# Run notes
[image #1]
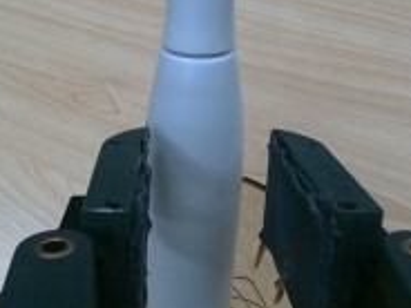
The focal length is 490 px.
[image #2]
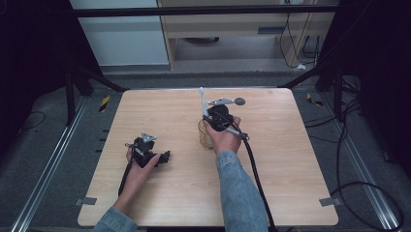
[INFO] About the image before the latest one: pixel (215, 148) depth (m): 0.090
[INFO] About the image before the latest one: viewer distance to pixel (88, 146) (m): 0.260
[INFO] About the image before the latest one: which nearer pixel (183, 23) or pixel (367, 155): pixel (183, 23)
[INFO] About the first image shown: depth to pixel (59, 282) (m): 0.061
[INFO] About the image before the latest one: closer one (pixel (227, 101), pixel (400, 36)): pixel (227, 101)
